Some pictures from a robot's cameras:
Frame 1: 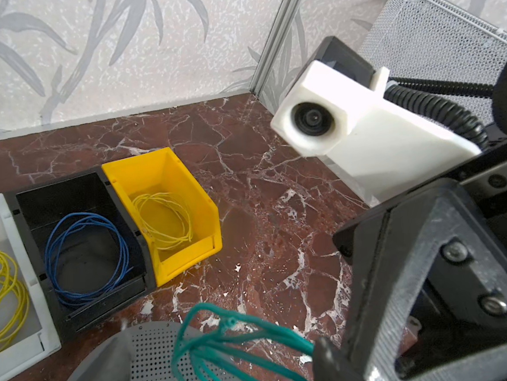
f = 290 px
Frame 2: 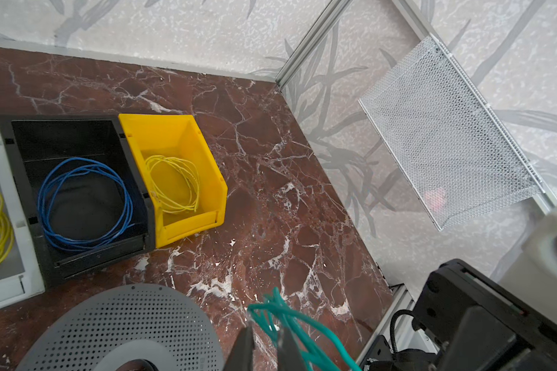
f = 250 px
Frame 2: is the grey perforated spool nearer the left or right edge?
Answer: left
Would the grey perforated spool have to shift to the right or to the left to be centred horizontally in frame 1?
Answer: right
